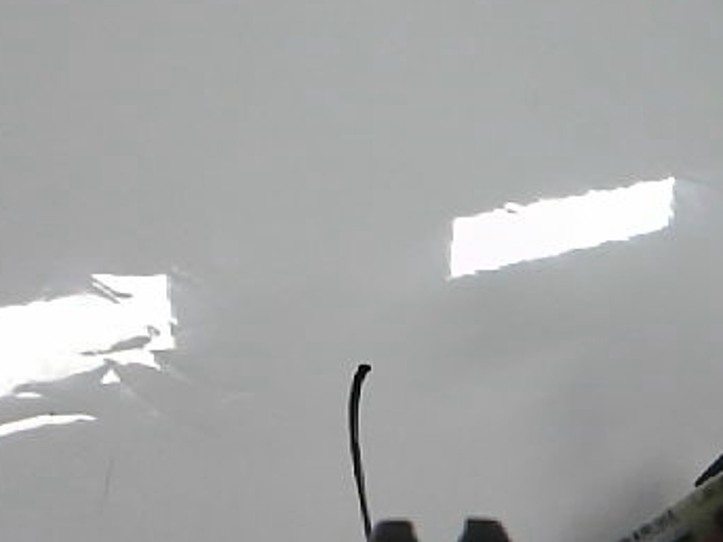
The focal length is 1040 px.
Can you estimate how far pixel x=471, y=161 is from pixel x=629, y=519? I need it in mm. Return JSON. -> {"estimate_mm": 170}
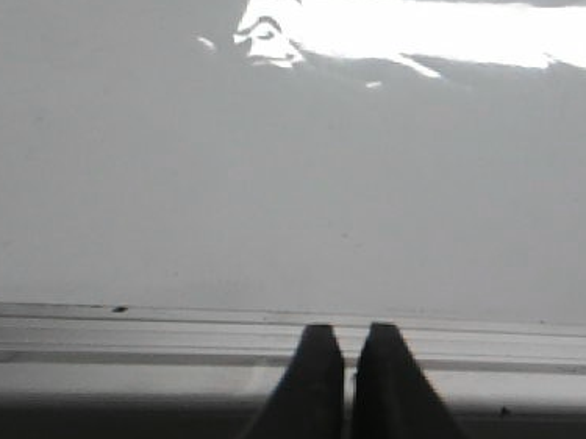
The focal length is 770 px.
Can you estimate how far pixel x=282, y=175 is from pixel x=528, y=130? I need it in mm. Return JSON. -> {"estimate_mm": 62}
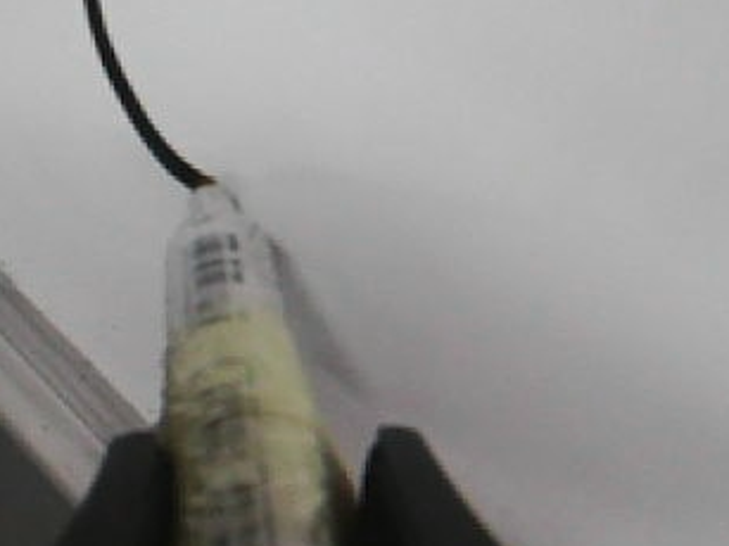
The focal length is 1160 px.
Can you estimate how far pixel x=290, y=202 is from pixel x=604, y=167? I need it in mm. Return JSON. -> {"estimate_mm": 46}
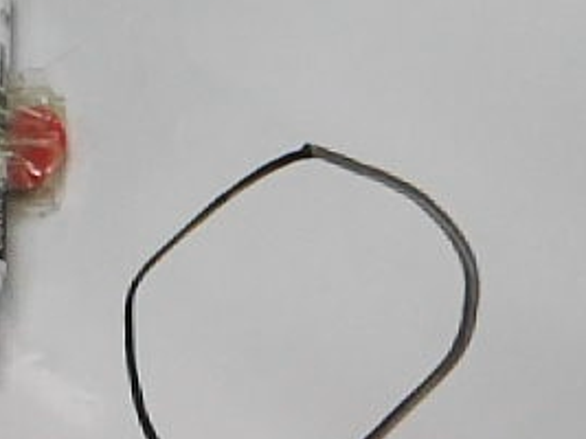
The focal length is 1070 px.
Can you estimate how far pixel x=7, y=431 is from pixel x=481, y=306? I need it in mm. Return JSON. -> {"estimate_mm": 155}
